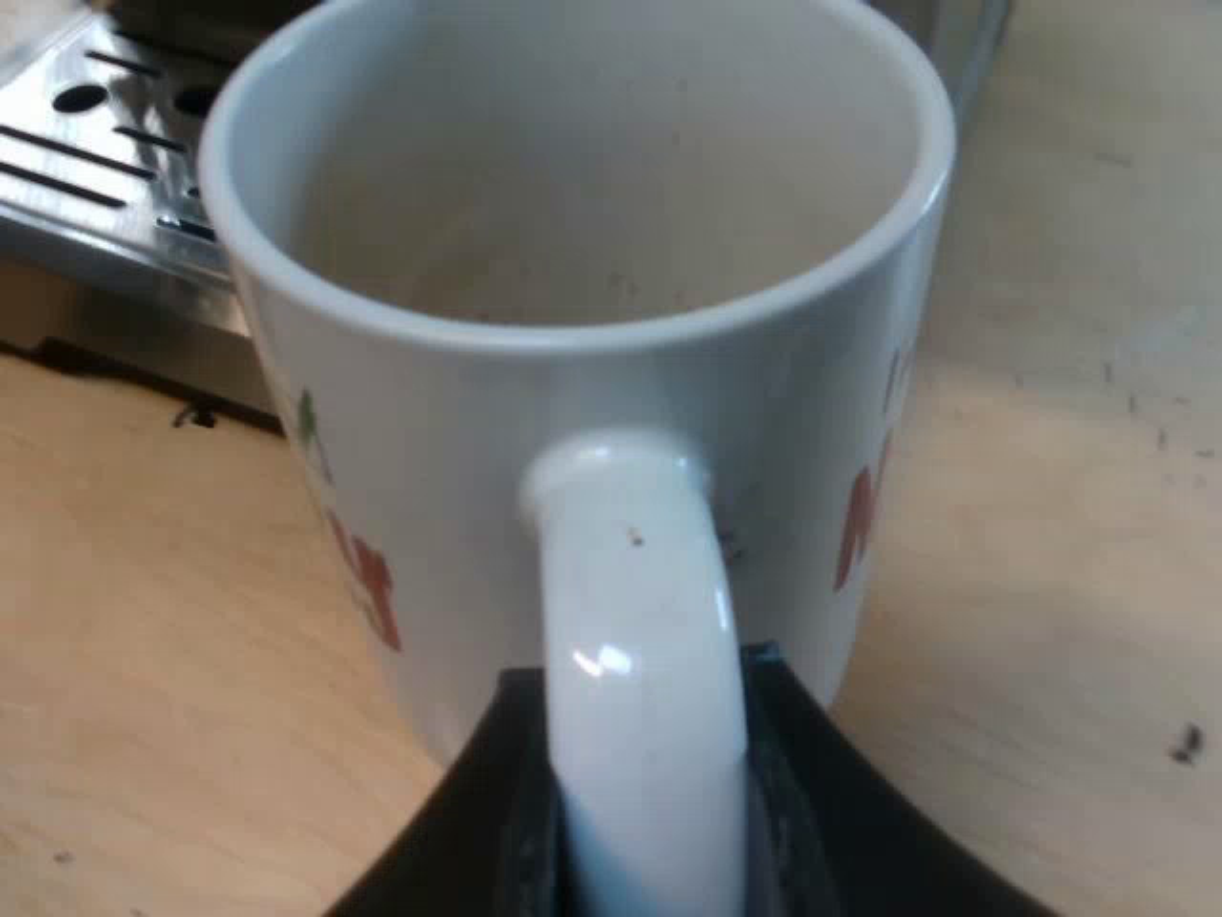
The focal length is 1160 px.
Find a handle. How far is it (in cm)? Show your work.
Position in the image: (646, 730)
Opposite edges: (546, 687), (738, 667)
Span in pixels = sqrt((738 - 546)^2 + (687 - 667)^2) = 193 px
Physical span ≈ 1.6 cm
Depth = focal length * physical span / span in pixels = 1160 * 1.6 / 193 = 9.6 cm
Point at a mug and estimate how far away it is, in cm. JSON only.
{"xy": [579, 262], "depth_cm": 18.8}
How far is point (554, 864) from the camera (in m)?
0.083
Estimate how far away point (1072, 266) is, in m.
0.450
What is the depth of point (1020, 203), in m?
0.473
